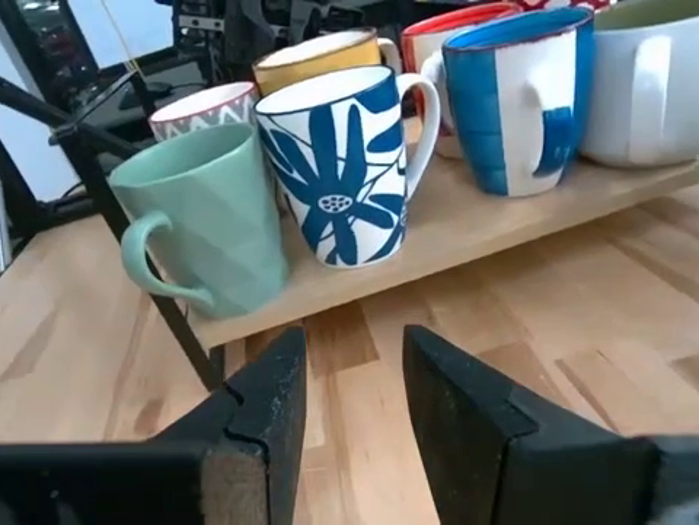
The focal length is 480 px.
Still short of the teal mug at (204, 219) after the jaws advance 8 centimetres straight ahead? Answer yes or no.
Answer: yes
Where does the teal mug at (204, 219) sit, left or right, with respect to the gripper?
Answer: left
